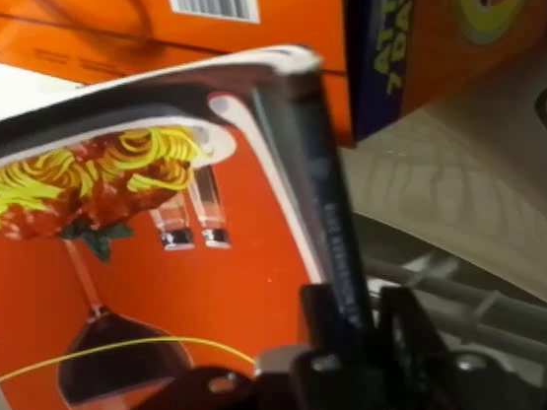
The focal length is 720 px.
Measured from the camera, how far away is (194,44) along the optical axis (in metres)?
0.267

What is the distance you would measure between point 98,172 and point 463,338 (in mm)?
124

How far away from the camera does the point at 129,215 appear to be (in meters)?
0.190

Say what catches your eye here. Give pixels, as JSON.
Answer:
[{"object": "magazine", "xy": [206, 282]}]

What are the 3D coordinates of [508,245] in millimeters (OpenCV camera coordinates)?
(128, 23, 405)

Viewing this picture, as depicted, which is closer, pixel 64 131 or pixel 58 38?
pixel 64 131

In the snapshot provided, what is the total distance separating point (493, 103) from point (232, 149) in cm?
30.4

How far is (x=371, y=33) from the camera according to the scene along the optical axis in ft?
0.802

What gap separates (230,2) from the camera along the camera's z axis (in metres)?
0.246

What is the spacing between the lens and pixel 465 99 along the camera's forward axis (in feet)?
1.450

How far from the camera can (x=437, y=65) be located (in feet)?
0.976

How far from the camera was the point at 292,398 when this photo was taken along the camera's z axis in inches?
4.90

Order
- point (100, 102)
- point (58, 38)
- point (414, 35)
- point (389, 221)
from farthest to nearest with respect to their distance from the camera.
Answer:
point (389, 221) → point (58, 38) → point (414, 35) → point (100, 102)

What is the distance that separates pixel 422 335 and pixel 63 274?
0.357 ft

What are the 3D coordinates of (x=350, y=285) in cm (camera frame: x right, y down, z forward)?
(1.6, 1.7, 15.0)

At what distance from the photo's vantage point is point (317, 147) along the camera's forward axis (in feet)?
0.478

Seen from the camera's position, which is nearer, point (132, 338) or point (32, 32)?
point (132, 338)
